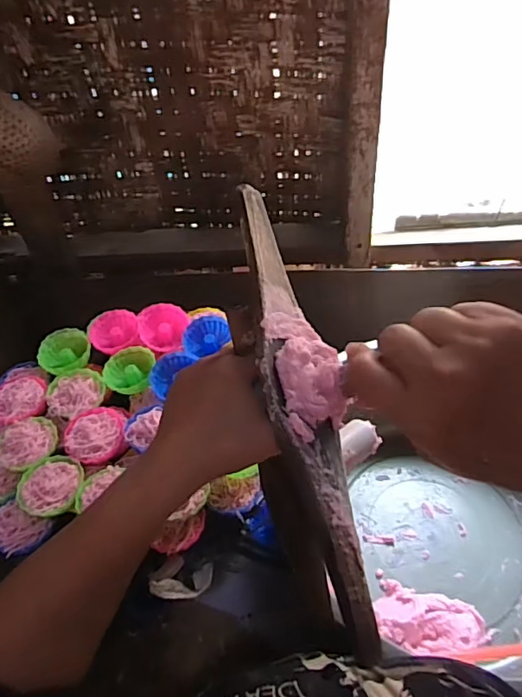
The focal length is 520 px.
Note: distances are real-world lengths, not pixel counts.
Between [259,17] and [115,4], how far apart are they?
0.201 metres

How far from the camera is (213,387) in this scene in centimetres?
31.9

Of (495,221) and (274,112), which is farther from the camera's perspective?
(495,221)

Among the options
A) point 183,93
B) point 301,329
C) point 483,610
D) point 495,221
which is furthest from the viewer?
point 495,221

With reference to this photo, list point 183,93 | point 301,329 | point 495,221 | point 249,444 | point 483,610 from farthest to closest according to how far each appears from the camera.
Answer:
1. point 495,221
2. point 183,93
3. point 483,610
4. point 301,329
5. point 249,444

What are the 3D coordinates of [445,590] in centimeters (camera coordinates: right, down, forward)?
(23.0, 30.2, 64.8)

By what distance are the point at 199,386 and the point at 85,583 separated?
139 millimetres

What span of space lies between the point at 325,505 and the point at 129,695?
47.6cm

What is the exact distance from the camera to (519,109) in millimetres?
897

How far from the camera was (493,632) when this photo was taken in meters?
0.603

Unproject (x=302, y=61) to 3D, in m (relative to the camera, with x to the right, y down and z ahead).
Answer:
(0.060, -0.416, 0.754)

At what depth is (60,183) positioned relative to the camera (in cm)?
93.0

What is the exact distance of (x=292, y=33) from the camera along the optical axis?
72.6cm

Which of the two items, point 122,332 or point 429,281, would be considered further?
point 429,281

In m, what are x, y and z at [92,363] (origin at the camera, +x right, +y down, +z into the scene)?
(-0.207, 0.019, 0.638)

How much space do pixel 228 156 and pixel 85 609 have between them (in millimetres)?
745

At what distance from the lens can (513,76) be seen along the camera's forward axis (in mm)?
872

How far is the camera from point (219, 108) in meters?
0.824

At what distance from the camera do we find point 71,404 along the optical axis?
55.9 cm

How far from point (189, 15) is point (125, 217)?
362 mm

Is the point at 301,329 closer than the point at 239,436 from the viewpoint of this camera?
No

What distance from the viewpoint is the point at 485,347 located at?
8.85 inches

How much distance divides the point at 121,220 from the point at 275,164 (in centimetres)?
30.9
